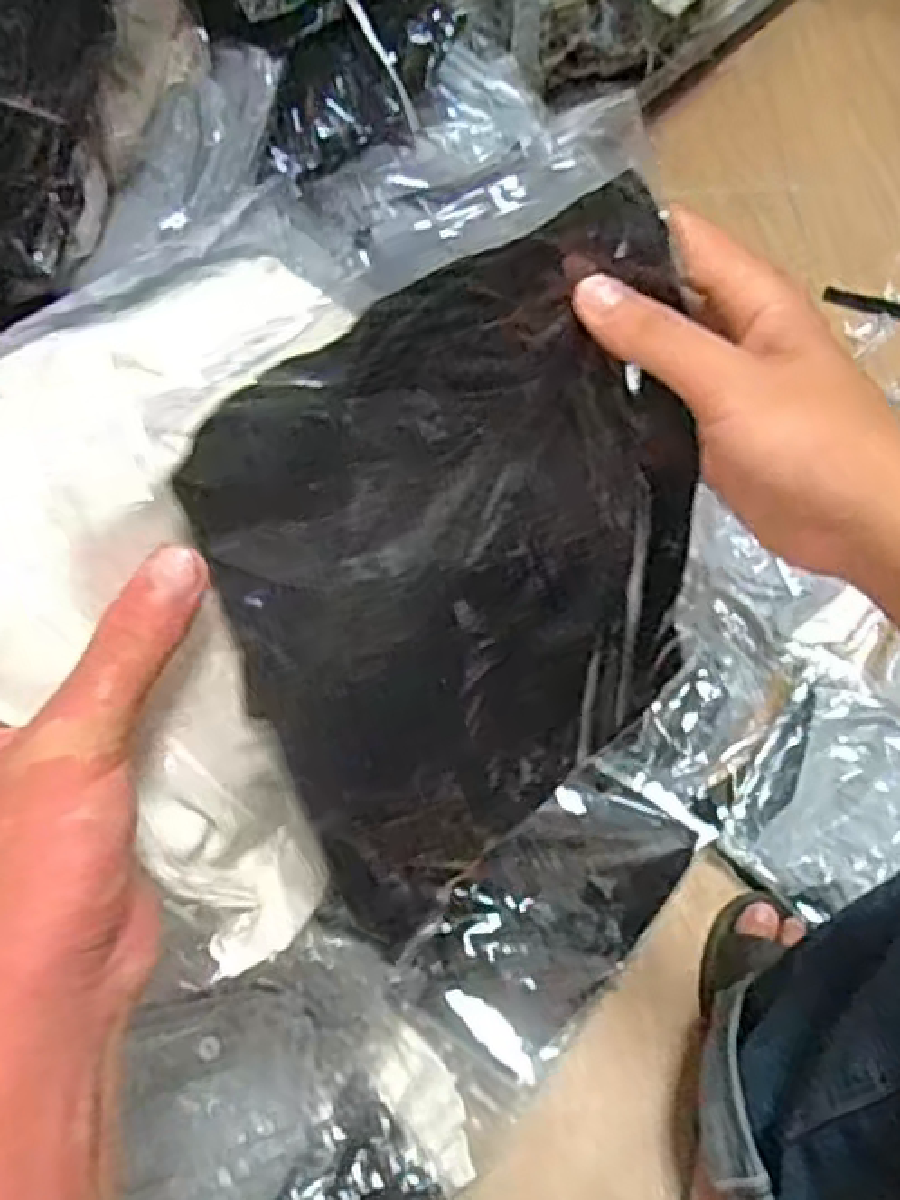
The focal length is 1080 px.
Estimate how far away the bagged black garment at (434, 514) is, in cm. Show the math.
Endpoints: (631, 173), (384, 944)
Physical span ≈ 29.7 cm
Span in the image = √((631 - 384)² + (944 - 173)²) = 810 px
Depth = focal length × physical span / span in the image = 1080 × 29.7 / 810 = 39.6 cm
